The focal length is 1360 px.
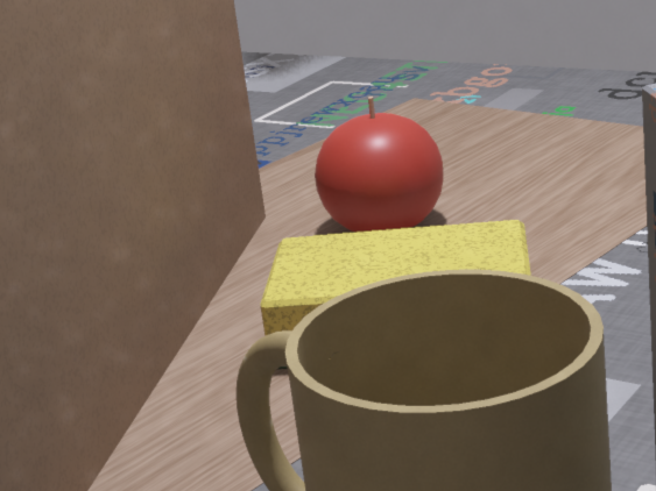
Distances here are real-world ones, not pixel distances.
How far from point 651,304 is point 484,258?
23.7 centimetres

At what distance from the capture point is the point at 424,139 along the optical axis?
25.22 inches

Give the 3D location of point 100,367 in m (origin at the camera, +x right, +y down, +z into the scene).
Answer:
(-0.082, 0.044, 0.487)

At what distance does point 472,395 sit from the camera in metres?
0.394

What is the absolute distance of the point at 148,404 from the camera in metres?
0.527

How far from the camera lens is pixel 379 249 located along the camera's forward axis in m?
0.566

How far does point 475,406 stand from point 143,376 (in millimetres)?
243

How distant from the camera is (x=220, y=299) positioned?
0.612m

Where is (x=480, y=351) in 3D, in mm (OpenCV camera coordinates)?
(43, 30, 388)

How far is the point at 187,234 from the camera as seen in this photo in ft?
1.911

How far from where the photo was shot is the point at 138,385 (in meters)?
0.522

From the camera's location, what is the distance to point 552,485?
32.4cm

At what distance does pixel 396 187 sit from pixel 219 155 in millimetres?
83

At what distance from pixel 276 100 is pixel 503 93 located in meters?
0.153

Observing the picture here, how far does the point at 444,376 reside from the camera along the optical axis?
39.2 cm

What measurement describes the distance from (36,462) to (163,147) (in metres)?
0.167

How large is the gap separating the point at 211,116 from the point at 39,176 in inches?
7.33

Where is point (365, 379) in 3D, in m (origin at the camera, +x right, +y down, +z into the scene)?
(0.011, 0.038, 0.385)
